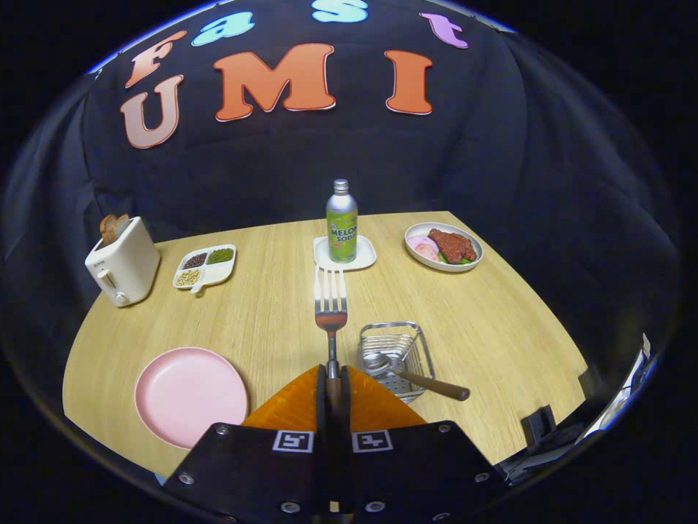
Query: Determine the distance from the spot at (392, 279) to the small white tray at (363, 257). Measure in millimetres. Don't guess: give NOT_FOUND if it isn't shown.
Result: 94 millimeters
Query: In this photo, does the pink plate lie less than 100 millimeters from the point the shot was taken from? Yes or no? Don't guess: give NOT_FOUND if it isn't shown.
Result: no
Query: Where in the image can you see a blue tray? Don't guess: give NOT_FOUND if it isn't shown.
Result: NOT_FOUND
Query: Tell me the distance from the camera to the divided dish. Measure in millimetres. Don't guess: give NOT_FOUND if it isn't shown.
Result: 497 millimeters
Query: is there a green soda bottle here
Yes or no?
Result: yes
